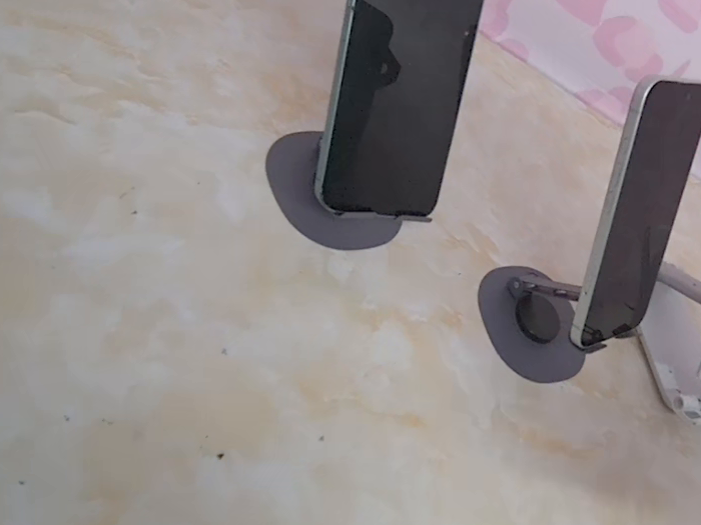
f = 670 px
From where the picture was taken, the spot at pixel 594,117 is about 605mm away.
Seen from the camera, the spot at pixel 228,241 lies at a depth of 382mm.
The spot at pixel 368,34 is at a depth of 334mm.
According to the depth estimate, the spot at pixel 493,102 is 549mm from the camera.
